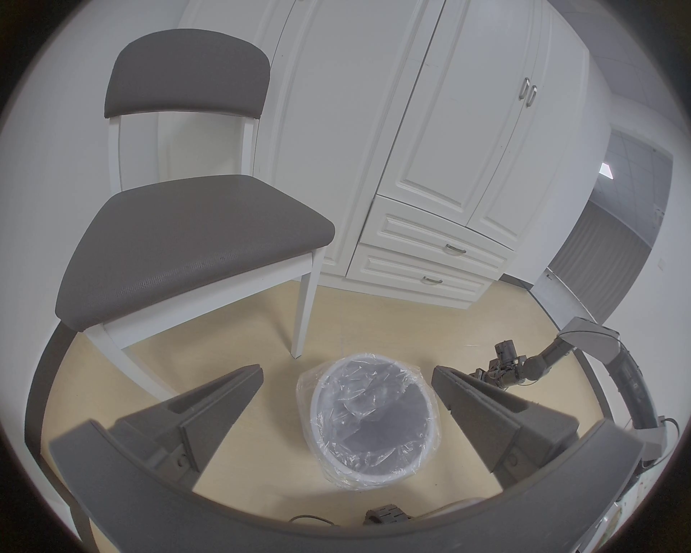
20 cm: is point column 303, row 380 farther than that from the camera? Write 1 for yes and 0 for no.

1

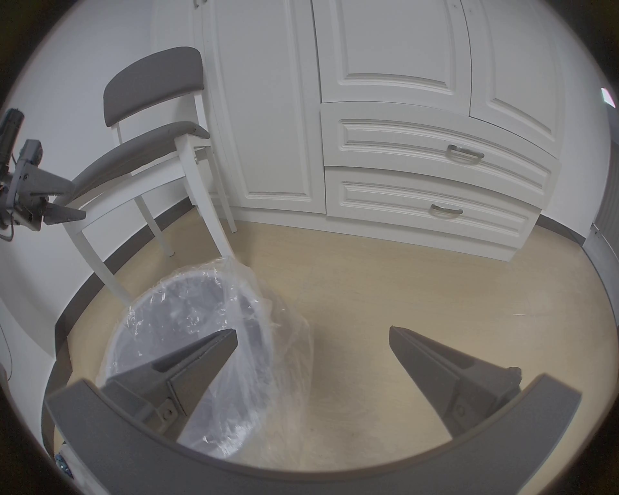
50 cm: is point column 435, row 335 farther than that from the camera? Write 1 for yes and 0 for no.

0

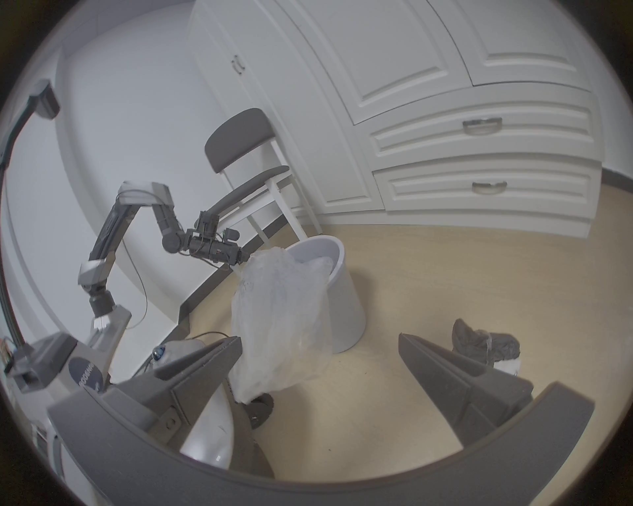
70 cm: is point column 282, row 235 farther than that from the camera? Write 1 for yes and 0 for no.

1

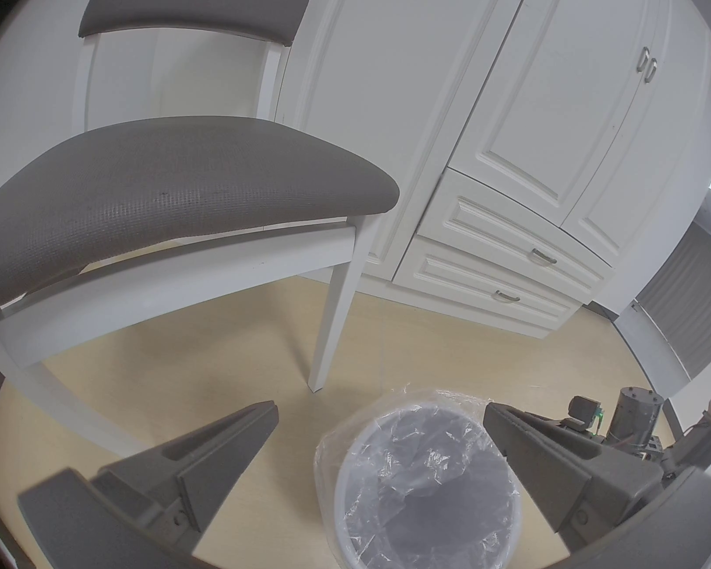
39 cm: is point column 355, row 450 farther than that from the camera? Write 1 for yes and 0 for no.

0

